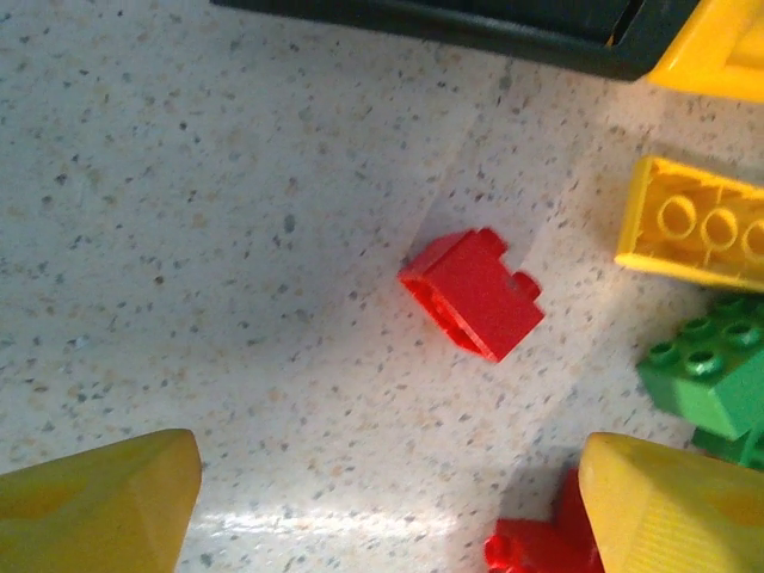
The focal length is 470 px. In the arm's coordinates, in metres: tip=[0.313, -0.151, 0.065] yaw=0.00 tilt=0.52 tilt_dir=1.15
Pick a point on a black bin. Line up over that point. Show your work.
Black bin: at (478, 30)
Going straight down, the gripper lands at: (349, 393)
Offset right in the image ~ 0.029 m
Offset up in the image ~ 0.101 m
Image right, in the arm's axes = (cos(yaw), sin(yaw)) = (cos(0.00), sin(0.00)) = (1.000, 0.000)
Image up, in the arm's axes = (-sin(yaw), cos(yaw)) = (0.000, 1.000)
Move = offset right * image right + offset up * image up = 0.029 * (1.000, 0.000) + 0.101 * (0.000, 1.000) = (0.029, 0.101) m
Target = tip + move = (0.313, -0.151) + (0.029, 0.101) = (0.342, -0.050) m
Length of the move = sqrt(0.029**2 + 0.101**2) = 0.105 m
Lined up to begin with (within 0.02 m)? 0.105 >= 0.02, so no
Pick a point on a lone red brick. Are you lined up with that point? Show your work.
Lone red brick: at (472, 293)
Going straight down, the gripper lands at: (349, 393)
Offset right in the image ~ 0.028 m
Offset up in the image ~ 0.032 m
Image right, in the arm's axes = (cos(yaw), sin(yaw)) = (cos(0.00), sin(0.00)) = (1.000, 0.000)
Image up, in the arm's axes = (-sin(yaw), cos(yaw)) = (0.000, 1.000)
Move = offset right * image right + offset up * image up = 0.028 * (1.000, 0.000) + 0.032 * (0.000, 1.000) = (0.028, 0.032) m
Target = tip + move = (0.313, -0.151) + (0.028, 0.032) = (0.341, -0.119) m
Length of the move = sqrt(0.028**2 + 0.032**2) = 0.043 m
Lined up (within 0.02 m)? 0.043 >= 0.02, so no
